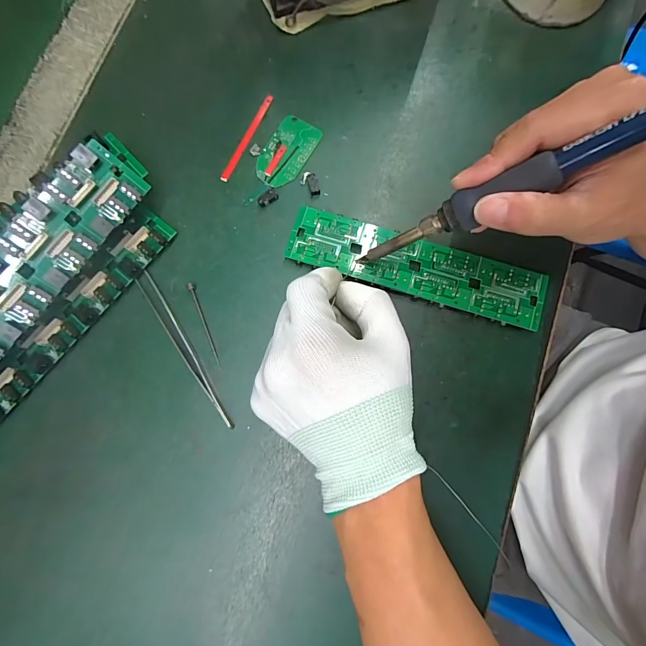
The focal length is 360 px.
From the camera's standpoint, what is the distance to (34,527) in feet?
0.756

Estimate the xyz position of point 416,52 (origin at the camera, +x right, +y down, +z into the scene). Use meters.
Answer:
(0.077, -0.223, 0.293)

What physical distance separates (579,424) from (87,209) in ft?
1.415

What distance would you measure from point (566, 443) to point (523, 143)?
27.8cm

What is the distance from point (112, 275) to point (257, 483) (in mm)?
176

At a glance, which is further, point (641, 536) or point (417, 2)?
point (417, 2)

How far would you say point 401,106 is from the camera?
285 millimetres

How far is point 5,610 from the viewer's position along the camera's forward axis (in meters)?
0.224

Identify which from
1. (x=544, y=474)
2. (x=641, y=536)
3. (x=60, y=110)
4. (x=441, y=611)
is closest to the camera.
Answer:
(x=441, y=611)

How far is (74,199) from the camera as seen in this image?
224mm

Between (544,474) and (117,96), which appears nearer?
(117,96)

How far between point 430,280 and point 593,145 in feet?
0.369

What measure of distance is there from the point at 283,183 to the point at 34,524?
0.288 m

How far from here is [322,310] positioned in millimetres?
184

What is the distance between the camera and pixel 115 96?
0.285 metres

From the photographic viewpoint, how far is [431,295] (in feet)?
0.819

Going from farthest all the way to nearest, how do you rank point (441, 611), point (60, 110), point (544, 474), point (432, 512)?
1. point (544, 474)
2. point (60, 110)
3. point (432, 512)
4. point (441, 611)

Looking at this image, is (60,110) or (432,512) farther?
(60,110)

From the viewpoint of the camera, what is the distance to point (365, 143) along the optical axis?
0.280m

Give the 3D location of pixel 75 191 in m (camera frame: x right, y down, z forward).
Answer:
(-0.156, -0.083, 0.224)

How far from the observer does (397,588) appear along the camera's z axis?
0.173 m

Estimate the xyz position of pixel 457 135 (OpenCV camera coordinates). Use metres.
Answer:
(0.107, -0.149, 0.282)

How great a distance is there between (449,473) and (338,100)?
291 millimetres
